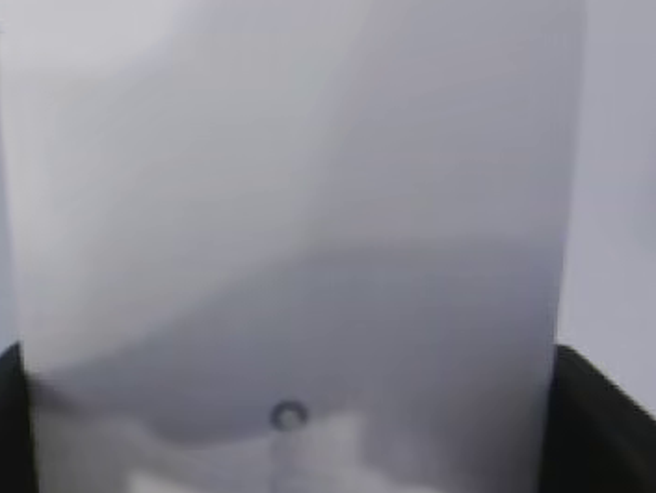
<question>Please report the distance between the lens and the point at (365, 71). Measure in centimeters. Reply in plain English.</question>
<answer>The camera is separated from the point at (365, 71) by 9.3 cm.</answer>
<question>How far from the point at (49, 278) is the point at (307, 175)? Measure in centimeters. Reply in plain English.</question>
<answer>Between the point at (307, 175) and the point at (49, 278), the distance is 3.0 cm.</answer>
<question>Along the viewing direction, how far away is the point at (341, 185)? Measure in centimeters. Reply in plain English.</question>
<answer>The point at (341, 185) lies at roughly 9.6 cm from the camera.</answer>
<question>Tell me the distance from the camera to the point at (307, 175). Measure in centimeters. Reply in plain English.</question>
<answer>From the viewpoint of this photo, the point at (307, 175) is 9.6 cm away.</answer>
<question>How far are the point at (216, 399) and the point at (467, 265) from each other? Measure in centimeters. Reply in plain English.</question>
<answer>Measured in 3D, the distance from the point at (216, 399) to the point at (467, 265) is 3.2 cm.</answer>
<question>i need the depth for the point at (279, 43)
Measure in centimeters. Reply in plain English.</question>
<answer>The point at (279, 43) lies at roughly 9.2 cm from the camera.</answer>
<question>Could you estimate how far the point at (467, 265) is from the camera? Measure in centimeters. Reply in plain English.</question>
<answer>The distance between the lens and the point at (467, 265) is 10.0 cm.</answer>
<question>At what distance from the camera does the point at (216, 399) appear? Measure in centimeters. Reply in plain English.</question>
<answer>The point at (216, 399) sits 10.4 cm from the camera.</answer>
